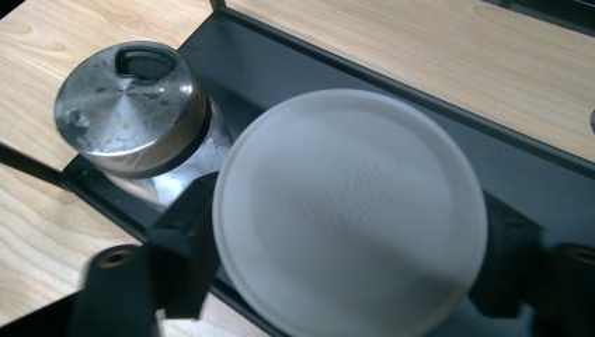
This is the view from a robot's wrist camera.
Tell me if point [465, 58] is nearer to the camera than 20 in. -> Yes
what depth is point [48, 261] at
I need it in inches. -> It's about 9.4 in away.
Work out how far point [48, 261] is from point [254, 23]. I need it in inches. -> About 11.4 in.
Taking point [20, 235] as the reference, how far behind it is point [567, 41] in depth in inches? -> Looks like 2.3 in.
